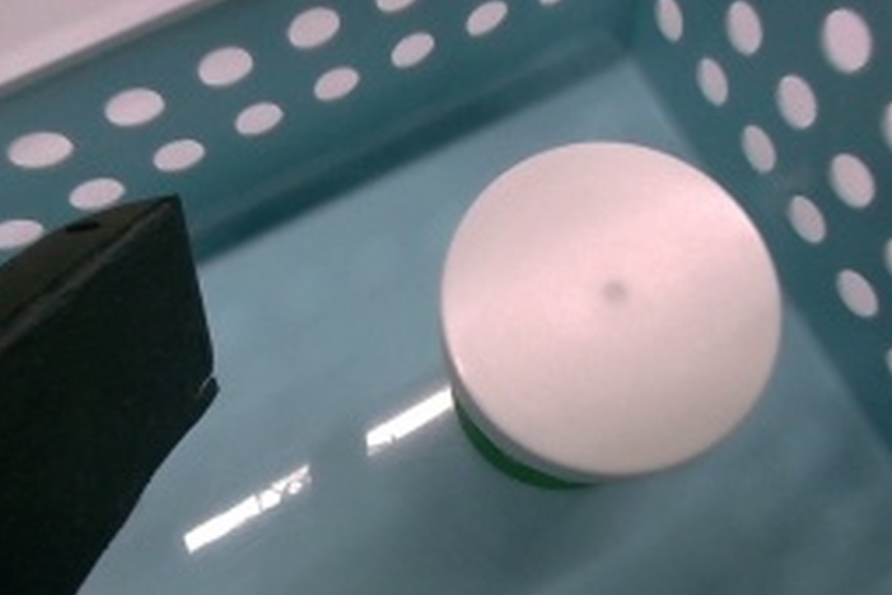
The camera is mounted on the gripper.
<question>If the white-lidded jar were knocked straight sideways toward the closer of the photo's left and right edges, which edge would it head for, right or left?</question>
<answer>right</answer>
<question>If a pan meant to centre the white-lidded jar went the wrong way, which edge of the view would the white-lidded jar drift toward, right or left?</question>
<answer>right</answer>
